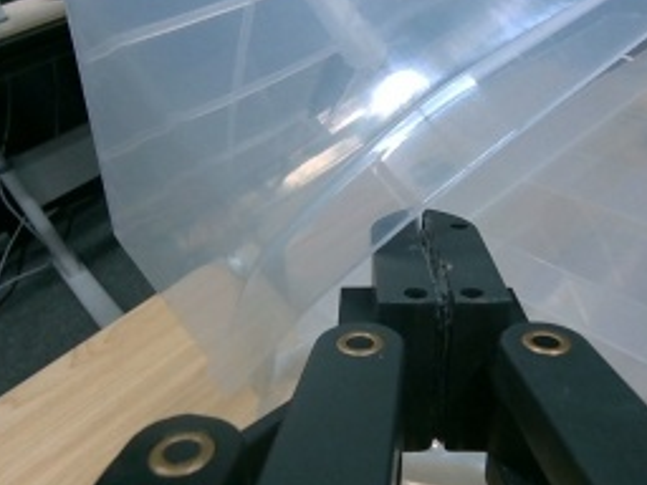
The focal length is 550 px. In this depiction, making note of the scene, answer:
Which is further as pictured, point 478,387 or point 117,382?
point 117,382

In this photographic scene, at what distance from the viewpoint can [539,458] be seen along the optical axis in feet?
0.207

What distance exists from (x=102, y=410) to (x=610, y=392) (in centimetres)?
38.7

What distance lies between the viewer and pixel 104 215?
1967mm

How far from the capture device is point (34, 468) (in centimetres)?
36.3

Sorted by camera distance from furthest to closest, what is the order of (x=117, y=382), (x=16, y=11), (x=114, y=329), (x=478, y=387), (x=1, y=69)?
(x=16, y=11) > (x=1, y=69) > (x=114, y=329) > (x=117, y=382) > (x=478, y=387)

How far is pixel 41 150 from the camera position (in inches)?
61.37

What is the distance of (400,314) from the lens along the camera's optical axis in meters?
0.086

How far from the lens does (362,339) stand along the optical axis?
8.0 cm

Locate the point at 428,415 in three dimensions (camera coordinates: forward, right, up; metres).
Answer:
(0.089, 0.018, -0.029)

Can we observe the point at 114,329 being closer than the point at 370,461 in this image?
No

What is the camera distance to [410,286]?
0.300 feet

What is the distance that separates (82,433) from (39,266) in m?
1.593

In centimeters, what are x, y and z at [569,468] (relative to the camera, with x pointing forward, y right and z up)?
(5.5, 2.6, -2.4)

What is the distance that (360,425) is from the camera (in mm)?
61

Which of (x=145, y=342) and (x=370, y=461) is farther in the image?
(x=145, y=342)

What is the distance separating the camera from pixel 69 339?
1500 millimetres

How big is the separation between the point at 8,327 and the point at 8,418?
136.0cm

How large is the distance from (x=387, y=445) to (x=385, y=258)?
49 mm

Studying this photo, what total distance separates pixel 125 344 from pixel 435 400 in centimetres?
38.9

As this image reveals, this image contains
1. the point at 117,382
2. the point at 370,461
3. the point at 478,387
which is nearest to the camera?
the point at 370,461

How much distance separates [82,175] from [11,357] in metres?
0.525

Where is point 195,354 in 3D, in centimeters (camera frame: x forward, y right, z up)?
(40.9, -9.2, -8.2)
